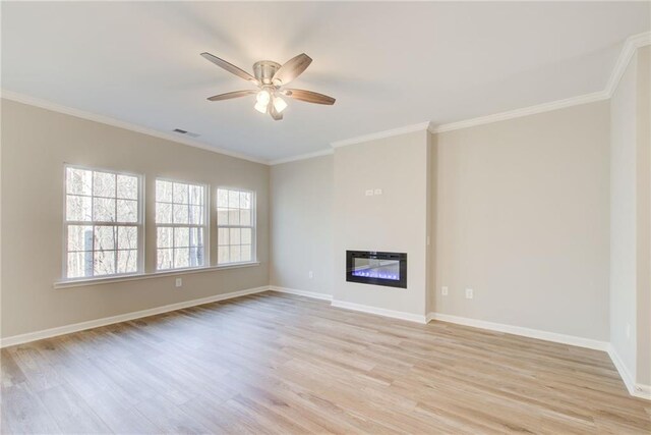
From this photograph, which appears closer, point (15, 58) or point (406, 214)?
point (15, 58)

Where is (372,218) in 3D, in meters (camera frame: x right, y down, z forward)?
(0.73, 0.02, 4.61)

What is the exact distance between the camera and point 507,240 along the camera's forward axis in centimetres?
374

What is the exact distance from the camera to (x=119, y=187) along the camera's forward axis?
13.8 ft

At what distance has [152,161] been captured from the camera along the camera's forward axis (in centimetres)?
450

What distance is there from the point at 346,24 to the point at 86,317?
14.6ft

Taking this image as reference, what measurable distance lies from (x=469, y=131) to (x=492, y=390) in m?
3.07

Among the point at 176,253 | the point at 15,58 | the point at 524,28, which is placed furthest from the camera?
the point at 176,253

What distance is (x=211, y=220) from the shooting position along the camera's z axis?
17.3 feet

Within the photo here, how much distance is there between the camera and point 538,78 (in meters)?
2.89

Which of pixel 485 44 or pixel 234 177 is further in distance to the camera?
pixel 234 177

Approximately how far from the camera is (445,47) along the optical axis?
2387mm

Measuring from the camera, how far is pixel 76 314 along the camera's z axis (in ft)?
12.3

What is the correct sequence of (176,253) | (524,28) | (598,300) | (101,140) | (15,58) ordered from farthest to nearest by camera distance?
(176,253) → (101,140) → (598,300) → (15,58) → (524,28)

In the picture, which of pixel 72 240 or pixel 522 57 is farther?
pixel 72 240

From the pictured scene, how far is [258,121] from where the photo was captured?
405 centimetres

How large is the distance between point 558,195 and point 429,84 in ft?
6.53

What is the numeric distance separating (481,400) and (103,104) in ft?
15.9

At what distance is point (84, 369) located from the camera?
272cm

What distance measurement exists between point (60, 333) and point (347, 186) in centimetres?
421

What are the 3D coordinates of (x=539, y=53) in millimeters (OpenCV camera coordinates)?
(1754, -1341, 2459)

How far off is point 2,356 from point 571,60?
5977 millimetres

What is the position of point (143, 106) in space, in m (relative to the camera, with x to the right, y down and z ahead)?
(-2.18, -1.33, 3.60)
